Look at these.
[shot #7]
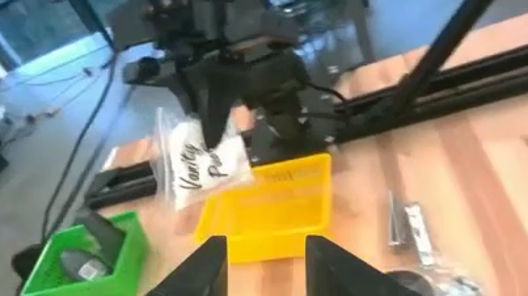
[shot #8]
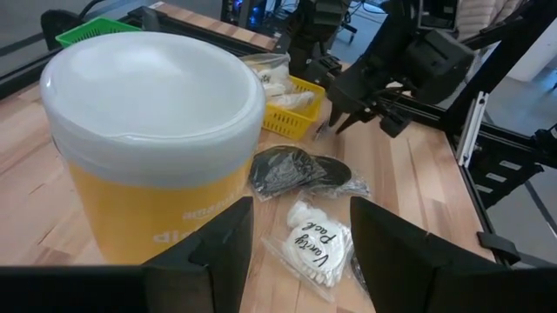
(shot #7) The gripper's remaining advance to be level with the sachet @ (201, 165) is 258 millimeters.
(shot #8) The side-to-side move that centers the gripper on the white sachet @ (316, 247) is 29 millimeters right.
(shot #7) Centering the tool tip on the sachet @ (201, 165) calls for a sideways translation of 39 millimeters left.
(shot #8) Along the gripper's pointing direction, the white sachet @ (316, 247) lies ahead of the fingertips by 163 millimeters.
